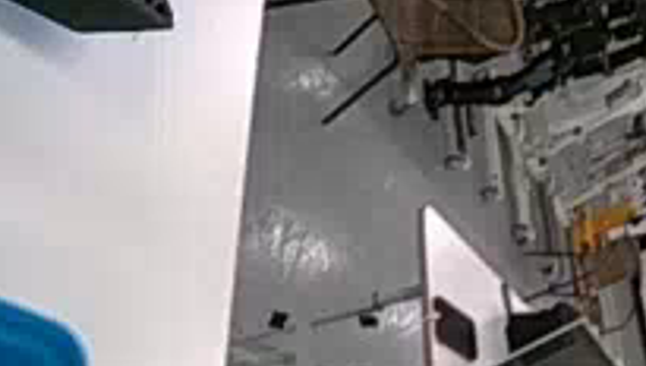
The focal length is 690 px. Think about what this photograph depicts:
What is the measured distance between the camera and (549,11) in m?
3.093

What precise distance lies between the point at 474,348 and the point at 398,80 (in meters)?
2.248

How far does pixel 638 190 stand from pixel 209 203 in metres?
5.012

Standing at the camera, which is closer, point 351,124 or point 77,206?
point 77,206

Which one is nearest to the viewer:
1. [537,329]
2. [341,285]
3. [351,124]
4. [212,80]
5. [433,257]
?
[212,80]

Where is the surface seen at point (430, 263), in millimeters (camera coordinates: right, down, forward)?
(182, 136, 1137)

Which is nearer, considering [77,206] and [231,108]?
[77,206]

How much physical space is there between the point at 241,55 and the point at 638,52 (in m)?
2.950

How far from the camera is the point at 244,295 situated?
6.220 ft

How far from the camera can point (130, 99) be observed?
1.761 ft

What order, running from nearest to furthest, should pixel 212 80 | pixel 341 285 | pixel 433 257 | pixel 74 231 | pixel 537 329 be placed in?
pixel 74 231, pixel 212 80, pixel 433 257, pixel 537 329, pixel 341 285

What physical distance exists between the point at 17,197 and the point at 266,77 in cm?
189.5

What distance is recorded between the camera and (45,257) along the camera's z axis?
43.6cm

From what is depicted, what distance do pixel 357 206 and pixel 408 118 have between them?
0.858 meters

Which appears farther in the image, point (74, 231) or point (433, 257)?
point (433, 257)

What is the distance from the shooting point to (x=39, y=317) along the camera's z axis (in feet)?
1.081

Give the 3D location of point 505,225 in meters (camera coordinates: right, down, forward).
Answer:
(1.183, 0.274, 4.299)

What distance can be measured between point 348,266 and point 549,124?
317.7 centimetres

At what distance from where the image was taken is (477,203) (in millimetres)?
3893

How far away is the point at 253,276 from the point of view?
194.5cm

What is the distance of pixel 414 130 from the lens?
3.343 meters

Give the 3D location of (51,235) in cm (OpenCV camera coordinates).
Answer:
(-16.4, 3.3, 44.5)

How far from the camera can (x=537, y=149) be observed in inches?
193.49
